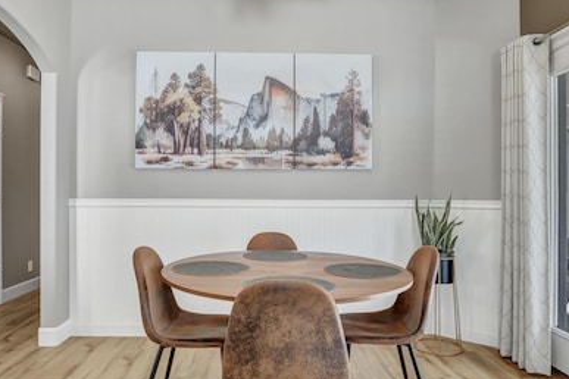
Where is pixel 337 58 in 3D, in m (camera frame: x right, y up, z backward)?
(0.42, 1.04, -3.49)

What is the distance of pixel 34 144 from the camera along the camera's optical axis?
197 inches

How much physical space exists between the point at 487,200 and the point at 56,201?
3.23 metres

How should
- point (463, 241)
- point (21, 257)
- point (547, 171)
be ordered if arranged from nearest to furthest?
point (547, 171) < point (463, 241) < point (21, 257)

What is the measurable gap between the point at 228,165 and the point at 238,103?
494 mm

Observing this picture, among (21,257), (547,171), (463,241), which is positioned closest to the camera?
(547,171)

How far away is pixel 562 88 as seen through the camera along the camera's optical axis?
2745 millimetres

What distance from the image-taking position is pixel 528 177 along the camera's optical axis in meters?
2.74

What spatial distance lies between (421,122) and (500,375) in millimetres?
1923

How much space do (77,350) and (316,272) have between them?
2106mm

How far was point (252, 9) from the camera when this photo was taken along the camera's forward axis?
353cm

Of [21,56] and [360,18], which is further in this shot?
[21,56]

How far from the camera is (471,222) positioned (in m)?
3.29

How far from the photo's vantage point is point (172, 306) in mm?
2248

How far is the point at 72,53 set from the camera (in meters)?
3.52

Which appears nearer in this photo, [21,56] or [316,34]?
[316,34]

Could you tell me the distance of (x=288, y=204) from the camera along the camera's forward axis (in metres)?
3.43

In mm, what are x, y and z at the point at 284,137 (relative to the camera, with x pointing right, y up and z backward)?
(1, 408, -3459)

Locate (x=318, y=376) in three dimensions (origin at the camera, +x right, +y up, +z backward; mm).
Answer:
(112, -622, -1408)

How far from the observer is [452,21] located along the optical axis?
345 centimetres

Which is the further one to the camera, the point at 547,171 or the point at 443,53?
the point at 443,53

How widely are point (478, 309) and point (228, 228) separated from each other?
6.64ft

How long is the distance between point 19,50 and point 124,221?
2671 millimetres
